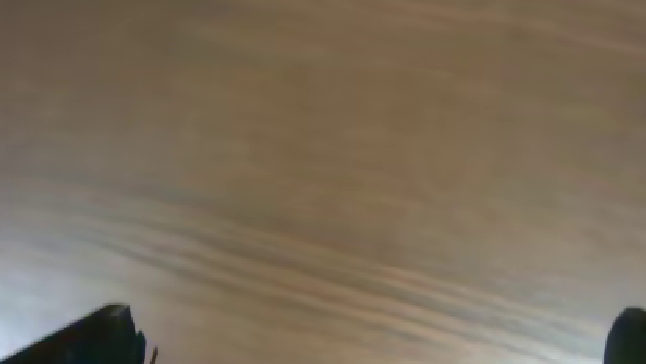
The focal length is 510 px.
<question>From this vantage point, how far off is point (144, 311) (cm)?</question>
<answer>approx. 31 centimeters</answer>
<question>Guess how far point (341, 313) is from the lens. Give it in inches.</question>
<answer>approx. 11 inches</answer>
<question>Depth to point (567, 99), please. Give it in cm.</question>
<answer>approx. 26 centimeters</answer>
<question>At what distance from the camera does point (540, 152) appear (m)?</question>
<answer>approx. 0.27 meters</answer>
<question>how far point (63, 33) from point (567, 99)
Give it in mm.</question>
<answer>approx. 295 millimeters</answer>
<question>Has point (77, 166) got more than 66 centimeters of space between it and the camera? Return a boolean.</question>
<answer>false</answer>
